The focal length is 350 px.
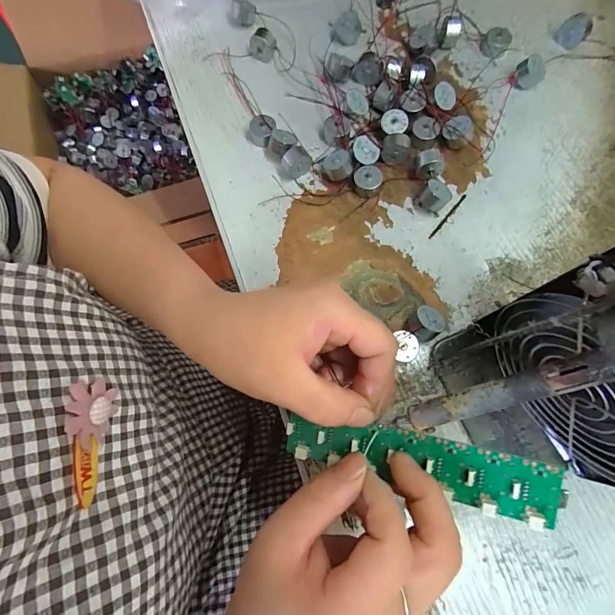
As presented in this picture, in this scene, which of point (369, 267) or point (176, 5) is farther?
point (176, 5)

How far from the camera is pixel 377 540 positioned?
148 millimetres

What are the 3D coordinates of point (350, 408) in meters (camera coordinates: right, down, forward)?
(0.022, 0.051, 0.176)

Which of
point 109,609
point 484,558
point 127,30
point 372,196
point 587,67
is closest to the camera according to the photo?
point 109,609

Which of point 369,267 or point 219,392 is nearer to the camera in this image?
point 369,267

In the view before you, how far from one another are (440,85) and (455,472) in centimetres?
30.7

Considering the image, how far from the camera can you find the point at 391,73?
1.027ft

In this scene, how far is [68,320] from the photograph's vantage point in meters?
0.20

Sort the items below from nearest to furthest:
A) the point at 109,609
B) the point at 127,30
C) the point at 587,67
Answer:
1. the point at 109,609
2. the point at 587,67
3. the point at 127,30

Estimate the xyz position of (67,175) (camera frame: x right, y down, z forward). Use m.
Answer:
(-0.182, -0.101, 0.266)

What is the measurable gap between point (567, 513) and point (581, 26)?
1.354 ft

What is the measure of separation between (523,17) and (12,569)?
22.38 inches

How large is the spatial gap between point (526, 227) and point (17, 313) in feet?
1.17

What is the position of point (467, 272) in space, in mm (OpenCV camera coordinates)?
(127, -28, 279)

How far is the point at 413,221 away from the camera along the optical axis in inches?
11.58

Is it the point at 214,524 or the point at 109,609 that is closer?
the point at 109,609

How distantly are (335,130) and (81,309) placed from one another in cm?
24.4

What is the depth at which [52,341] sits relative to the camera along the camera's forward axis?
189mm

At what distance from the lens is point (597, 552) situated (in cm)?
22.4

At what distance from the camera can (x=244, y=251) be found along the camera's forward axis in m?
0.29

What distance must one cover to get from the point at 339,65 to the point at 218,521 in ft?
1.49

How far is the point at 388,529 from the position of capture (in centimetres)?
15.0

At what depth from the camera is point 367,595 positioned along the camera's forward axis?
138 mm
